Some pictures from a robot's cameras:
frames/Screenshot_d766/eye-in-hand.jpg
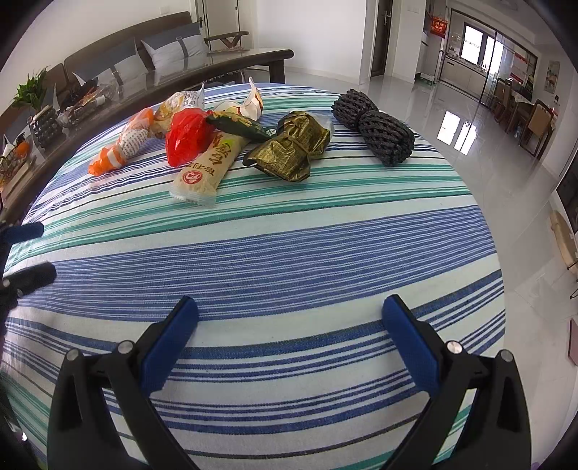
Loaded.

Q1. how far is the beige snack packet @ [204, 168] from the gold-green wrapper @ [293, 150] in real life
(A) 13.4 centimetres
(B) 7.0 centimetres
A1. B

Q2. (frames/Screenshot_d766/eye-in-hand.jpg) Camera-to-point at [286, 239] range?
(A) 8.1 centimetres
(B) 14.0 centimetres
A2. B

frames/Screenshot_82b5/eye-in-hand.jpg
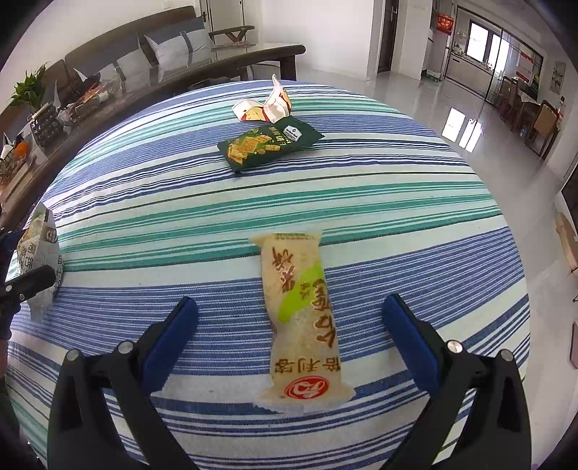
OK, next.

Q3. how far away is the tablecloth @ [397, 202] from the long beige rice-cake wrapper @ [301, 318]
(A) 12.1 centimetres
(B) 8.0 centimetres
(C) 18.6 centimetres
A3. A

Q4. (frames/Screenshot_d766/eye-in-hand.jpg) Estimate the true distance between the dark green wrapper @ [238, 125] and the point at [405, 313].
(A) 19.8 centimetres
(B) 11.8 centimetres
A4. A

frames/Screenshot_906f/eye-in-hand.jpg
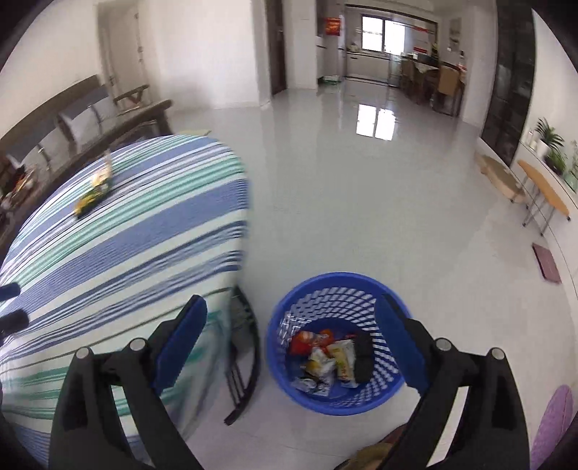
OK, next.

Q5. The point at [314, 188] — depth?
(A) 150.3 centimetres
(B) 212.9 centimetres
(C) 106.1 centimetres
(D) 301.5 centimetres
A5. C

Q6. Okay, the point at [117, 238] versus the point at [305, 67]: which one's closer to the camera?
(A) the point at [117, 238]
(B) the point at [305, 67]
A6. A

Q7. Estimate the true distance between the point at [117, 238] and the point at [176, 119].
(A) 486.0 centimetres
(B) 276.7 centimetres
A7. B

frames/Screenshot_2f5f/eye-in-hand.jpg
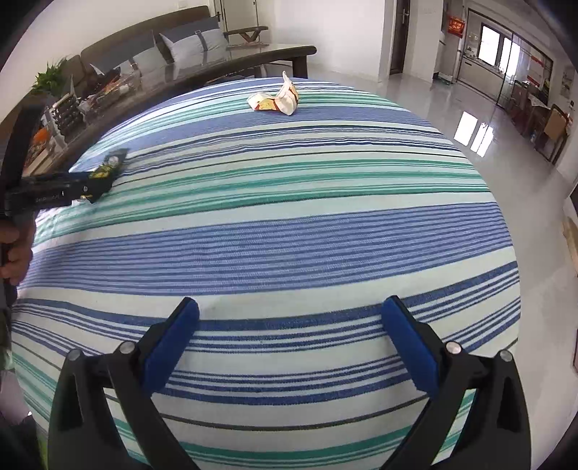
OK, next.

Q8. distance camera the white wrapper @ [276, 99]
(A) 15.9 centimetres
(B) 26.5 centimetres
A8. B

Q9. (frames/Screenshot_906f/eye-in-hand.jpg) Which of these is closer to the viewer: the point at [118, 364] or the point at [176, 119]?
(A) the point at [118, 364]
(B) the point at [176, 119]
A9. A

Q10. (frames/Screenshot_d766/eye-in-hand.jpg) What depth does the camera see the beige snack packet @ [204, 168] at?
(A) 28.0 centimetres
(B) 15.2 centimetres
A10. B

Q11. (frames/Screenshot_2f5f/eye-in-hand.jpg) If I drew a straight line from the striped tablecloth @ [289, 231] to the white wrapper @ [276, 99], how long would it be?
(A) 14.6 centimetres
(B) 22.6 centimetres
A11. B

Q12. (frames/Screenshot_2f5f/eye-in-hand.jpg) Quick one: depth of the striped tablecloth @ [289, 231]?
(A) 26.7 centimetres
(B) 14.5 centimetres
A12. B

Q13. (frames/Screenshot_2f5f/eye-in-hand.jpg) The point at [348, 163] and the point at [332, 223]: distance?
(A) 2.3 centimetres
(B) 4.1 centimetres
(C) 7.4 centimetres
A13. C

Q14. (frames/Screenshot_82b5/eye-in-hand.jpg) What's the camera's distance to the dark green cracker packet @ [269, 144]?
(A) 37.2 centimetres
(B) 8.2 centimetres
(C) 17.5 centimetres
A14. C

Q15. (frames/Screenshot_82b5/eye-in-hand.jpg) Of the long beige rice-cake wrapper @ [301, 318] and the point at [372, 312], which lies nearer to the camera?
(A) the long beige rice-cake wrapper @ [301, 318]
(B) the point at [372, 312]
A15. A

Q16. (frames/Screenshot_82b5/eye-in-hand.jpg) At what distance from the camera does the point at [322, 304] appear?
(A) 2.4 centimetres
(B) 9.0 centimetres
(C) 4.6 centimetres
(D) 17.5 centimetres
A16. B

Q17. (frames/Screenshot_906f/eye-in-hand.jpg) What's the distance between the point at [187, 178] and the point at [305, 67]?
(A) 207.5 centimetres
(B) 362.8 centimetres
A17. B

